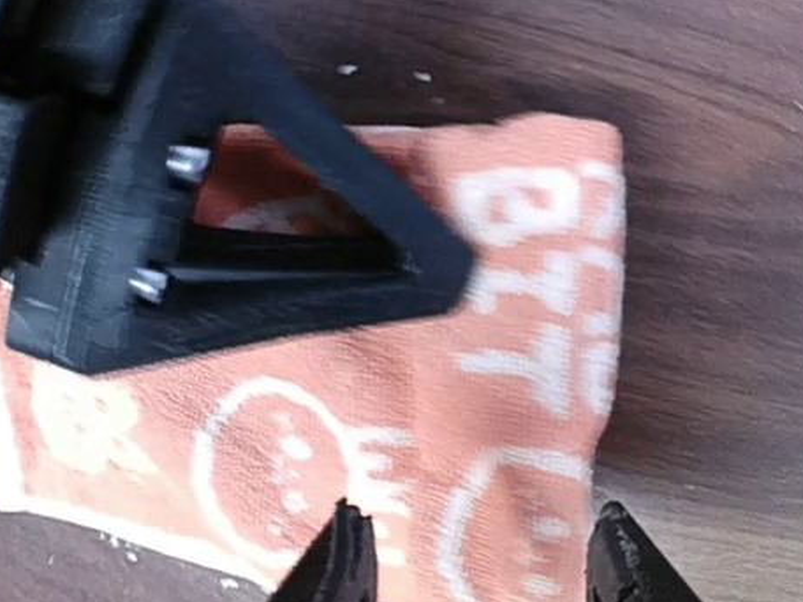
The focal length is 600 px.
- Quick one: lateral offset from the jaws to the orange towel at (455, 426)?
- 0.5 cm to the left
- Forward gap along the tool axis between gripper tips and the orange towel?
- 3.1 cm
